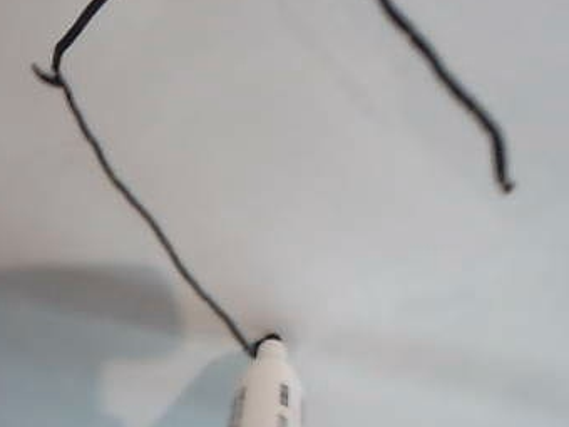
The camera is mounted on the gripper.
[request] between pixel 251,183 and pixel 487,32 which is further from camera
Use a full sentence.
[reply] Between pixel 251,183 and pixel 487,32, the one lying at greater depth is pixel 251,183.
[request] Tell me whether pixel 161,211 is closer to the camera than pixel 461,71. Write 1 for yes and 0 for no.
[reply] 0
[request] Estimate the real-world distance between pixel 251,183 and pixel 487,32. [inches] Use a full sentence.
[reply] The segment joining pixel 251,183 and pixel 487,32 has a length of 2.4 inches.
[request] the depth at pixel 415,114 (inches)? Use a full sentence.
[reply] The estimated depth of pixel 415,114 from the camera is 5.9 inches.
